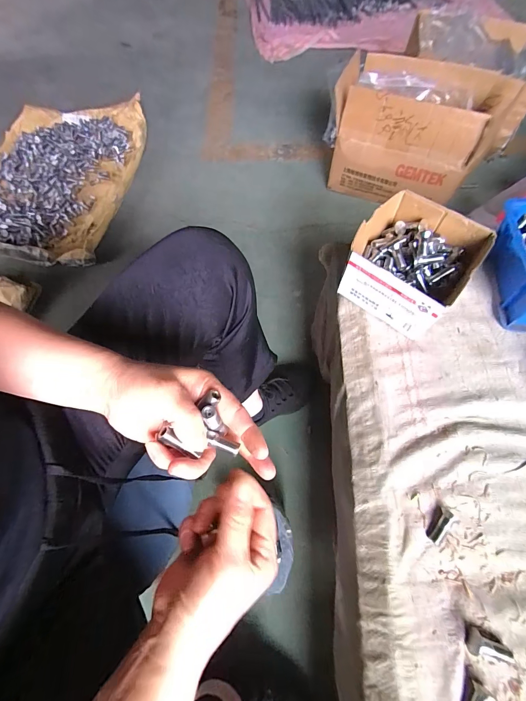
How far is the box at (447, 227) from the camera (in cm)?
42.7
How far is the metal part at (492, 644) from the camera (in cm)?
27.9
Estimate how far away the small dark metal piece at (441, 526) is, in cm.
32.1
